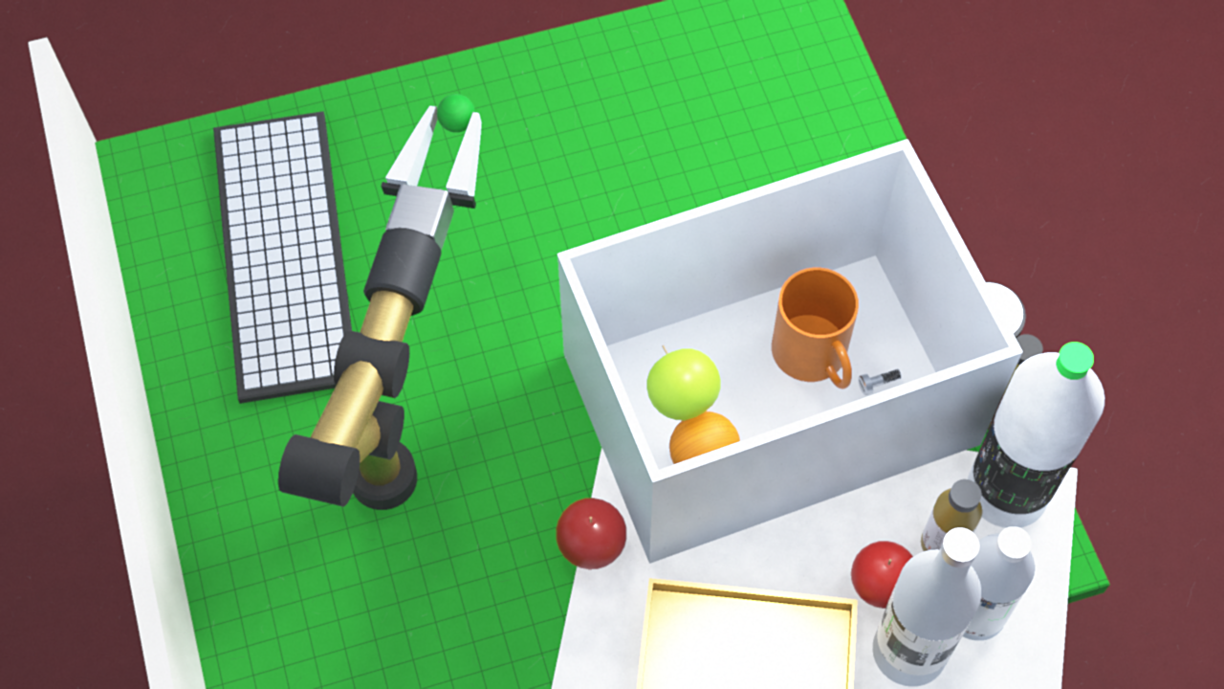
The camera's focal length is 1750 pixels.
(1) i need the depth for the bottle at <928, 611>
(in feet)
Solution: 5.2
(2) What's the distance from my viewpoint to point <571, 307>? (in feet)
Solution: 5.8
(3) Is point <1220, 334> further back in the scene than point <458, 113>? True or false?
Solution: true
